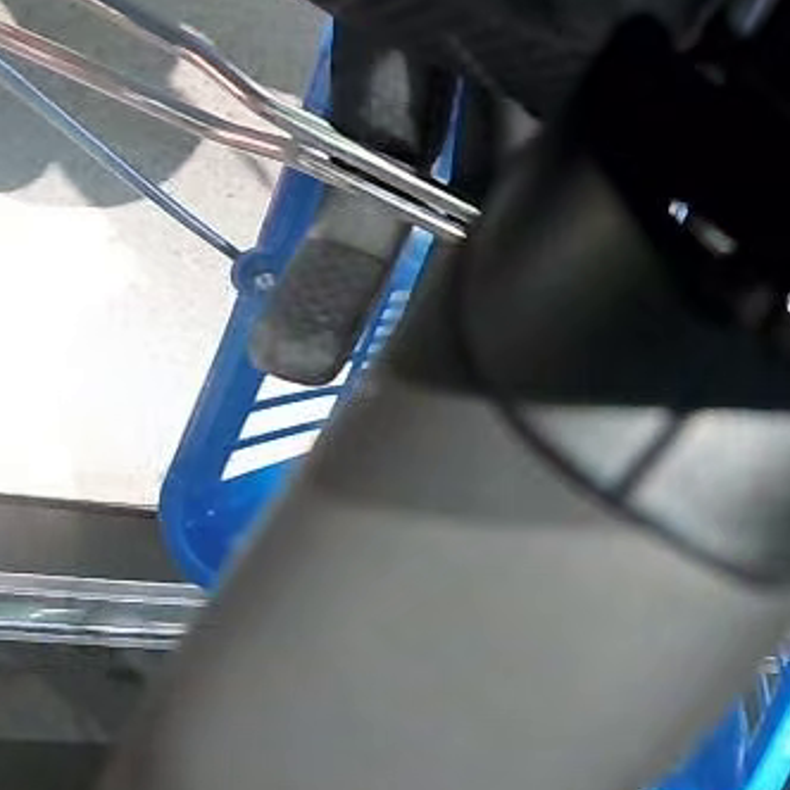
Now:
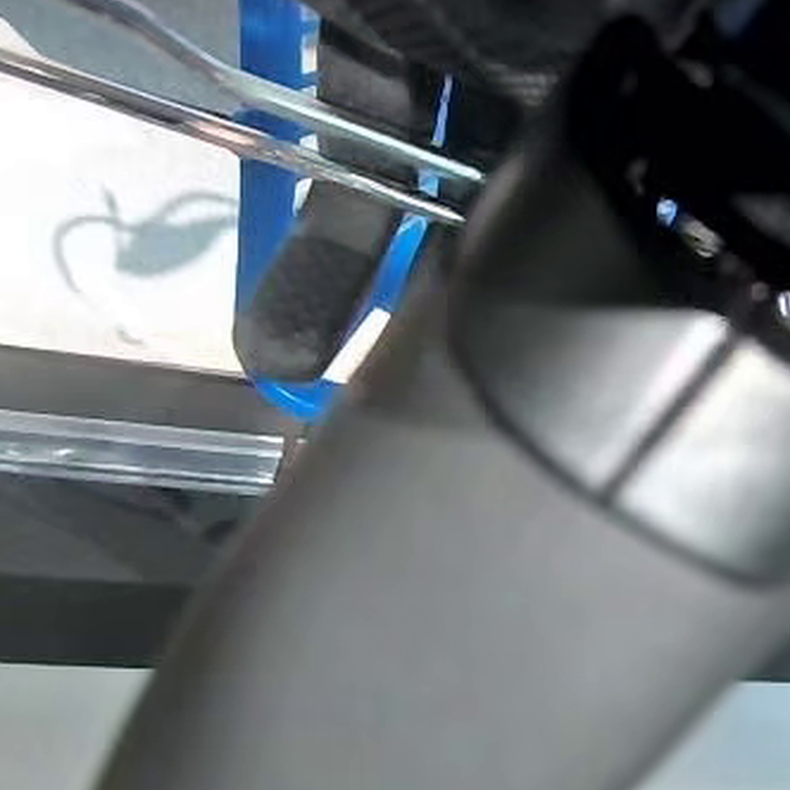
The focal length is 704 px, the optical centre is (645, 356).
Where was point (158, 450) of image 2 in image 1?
[131, 608]
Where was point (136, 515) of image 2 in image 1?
[107, 676]
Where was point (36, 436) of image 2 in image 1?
[7, 597]
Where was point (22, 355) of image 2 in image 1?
out of view
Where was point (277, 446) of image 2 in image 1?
hidden
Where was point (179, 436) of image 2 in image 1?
[153, 591]
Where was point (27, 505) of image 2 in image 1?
out of view
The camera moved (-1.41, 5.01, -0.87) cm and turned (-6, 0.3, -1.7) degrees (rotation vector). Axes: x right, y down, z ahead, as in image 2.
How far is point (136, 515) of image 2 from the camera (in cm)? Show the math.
Match in image 1: (107, 676)
Lens distortion: too large to triangulate
Depth ≈ 56.4 cm
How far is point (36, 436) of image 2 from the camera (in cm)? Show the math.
Match in image 1: (7, 597)
Lens distortion: too large to triangulate
Depth ≈ 53.7 cm
